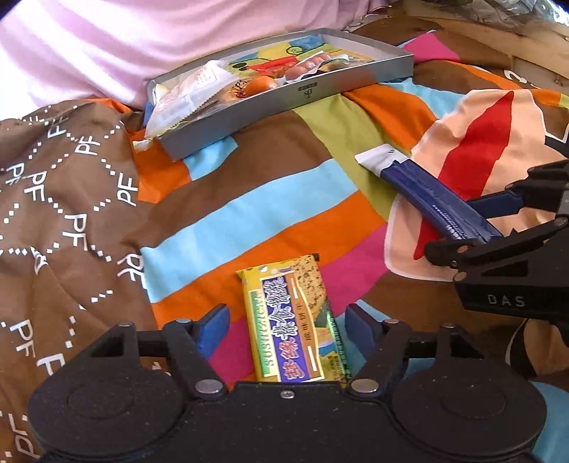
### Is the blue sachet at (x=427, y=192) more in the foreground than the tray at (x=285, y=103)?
Yes.

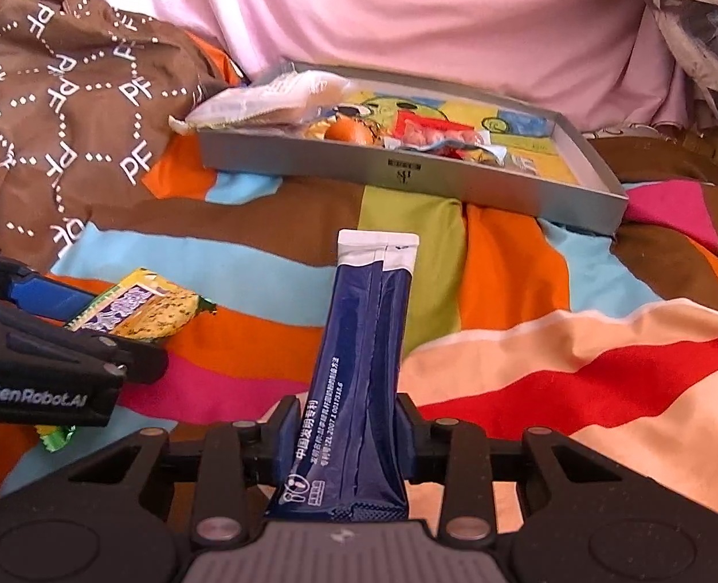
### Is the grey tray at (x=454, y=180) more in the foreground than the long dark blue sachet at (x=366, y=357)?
No.

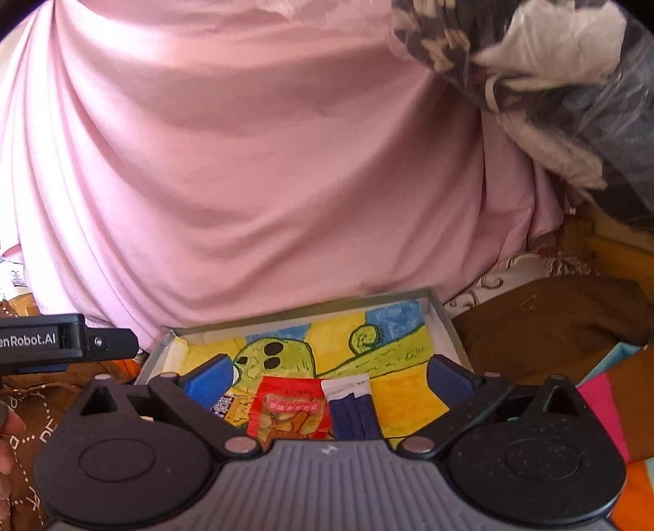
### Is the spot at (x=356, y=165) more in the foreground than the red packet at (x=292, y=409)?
No.

